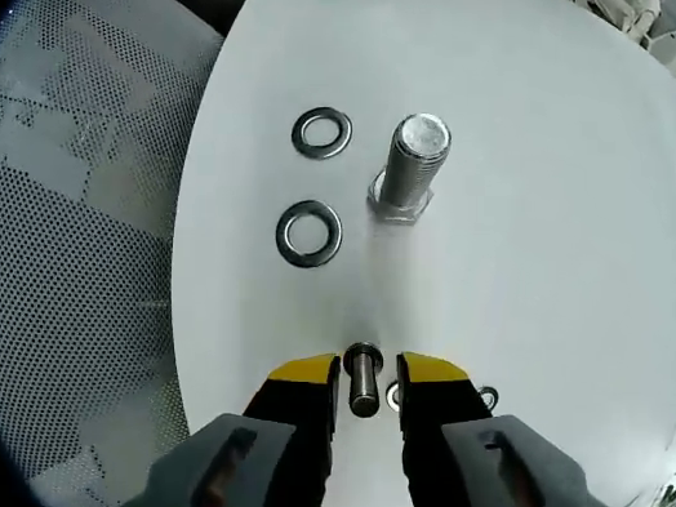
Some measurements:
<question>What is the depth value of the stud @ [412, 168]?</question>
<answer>The depth of the stud @ [412, 168] is 3.3 in.</answer>
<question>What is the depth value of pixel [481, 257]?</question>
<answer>The camera sees pixel [481, 257] at a depth of 5.3 in.</answer>
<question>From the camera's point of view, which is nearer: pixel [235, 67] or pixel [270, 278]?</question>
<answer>Between pixel [235, 67] and pixel [270, 278], the one more in the foreground is pixel [270, 278].</answer>
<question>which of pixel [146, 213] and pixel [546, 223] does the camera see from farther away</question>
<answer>Between pixel [146, 213] and pixel [546, 223], the greater distance from the camera belongs to pixel [146, 213].</answer>
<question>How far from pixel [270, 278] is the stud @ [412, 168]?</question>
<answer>The vector from the stud @ [412, 168] to pixel [270, 278] has a length of 3.7 in.</answer>
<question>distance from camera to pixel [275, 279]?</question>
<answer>From the lens, pixel [275, 279] is about 5.6 in away.</answer>
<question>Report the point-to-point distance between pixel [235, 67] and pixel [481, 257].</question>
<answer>Pixel [235, 67] and pixel [481, 257] are 8.7 in apart.</answer>
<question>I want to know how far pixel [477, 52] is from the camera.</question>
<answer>Relative to the camera, pixel [477, 52] sits at a depth of 6.0 in.</answer>
